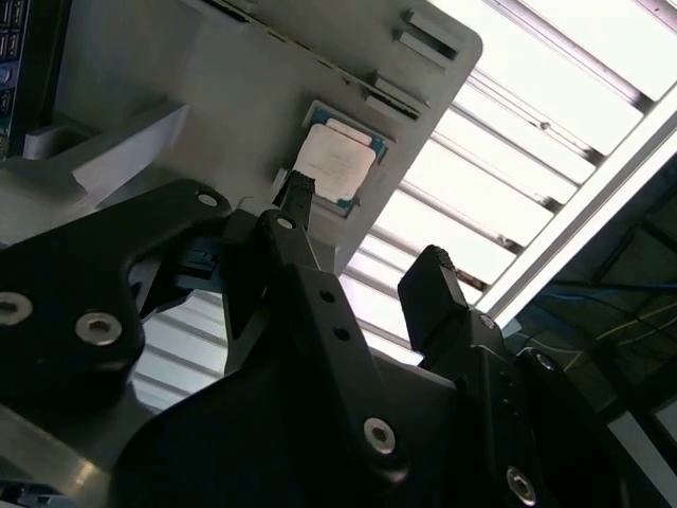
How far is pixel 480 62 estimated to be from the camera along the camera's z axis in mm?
248

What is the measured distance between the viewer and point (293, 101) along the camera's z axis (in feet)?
0.836

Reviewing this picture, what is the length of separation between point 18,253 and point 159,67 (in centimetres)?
21.6

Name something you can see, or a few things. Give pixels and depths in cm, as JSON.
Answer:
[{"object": "tray", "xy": [158, 64], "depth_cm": 24.6}]

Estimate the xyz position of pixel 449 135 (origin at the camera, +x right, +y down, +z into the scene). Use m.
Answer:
(0.072, -0.074, 0.270)

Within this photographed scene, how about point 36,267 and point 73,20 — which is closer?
point 36,267

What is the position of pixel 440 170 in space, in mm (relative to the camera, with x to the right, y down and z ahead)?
(70, -54, 281)

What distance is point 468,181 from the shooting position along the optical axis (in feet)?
0.936

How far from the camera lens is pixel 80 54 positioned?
9.60 inches

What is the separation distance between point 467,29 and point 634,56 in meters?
0.105

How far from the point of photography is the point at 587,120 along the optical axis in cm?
26.4

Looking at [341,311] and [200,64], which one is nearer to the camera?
[341,311]

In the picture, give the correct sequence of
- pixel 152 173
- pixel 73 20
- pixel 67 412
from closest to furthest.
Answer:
pixel 67 412 < pixel 73 20 < pixel 152 173

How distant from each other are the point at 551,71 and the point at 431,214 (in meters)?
0.114

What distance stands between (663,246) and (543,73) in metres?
1.234

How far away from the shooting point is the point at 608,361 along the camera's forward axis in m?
1.326

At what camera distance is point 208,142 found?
26.9 centimetres

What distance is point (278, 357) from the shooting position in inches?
3.20
